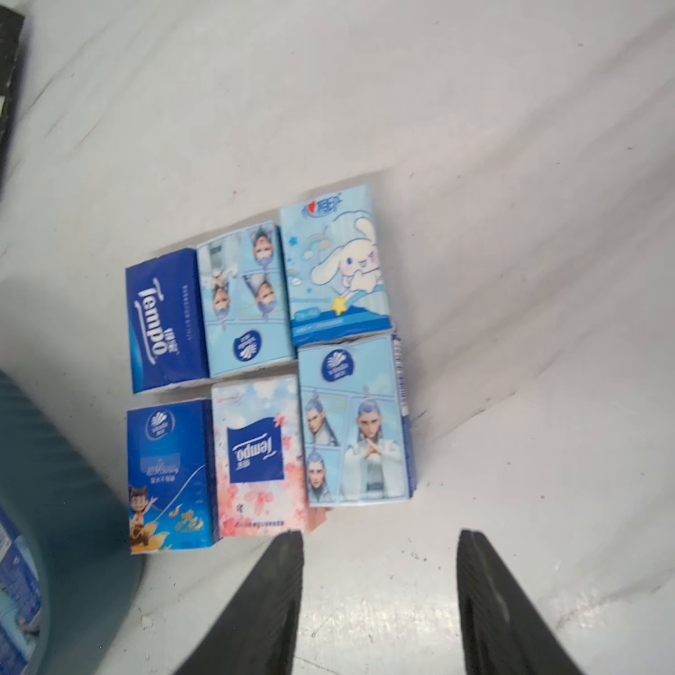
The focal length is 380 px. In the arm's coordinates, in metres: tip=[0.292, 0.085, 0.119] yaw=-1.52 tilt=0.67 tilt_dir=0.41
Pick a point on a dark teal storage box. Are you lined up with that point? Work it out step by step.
Dark teal storage box: at (99, 575)
Where the gripper would land if lowered vertically: (434, 476)
Error right in the image ≈ -0.174 m
Error up in the image ≈ -0.051 m
Image right, in the arm's axes = (cos(yaw), sin(yaw)) = (cos(-1.52), sin(-1.52)) = (0.051, -0.999)
Image up, in the arm's axes = (-sin(yaw), cos(yaw)) = (0.999, 0.051)
Move = error right × image right + error up × image up = -0.174 × (0.051, -0.999) + (-0.051) × (0.999, 0.051) = (-0.060, 0.171) m
Goal = tip + move = (0.292, 0.085) + (-0.060, 0.171) = (0.232, 0.256) m
Distance to move = √((-0.060)² + 0.171²) = 0.181 m
Lined up (within 0.02 m)? 0.181 ≥ 0.02, so no
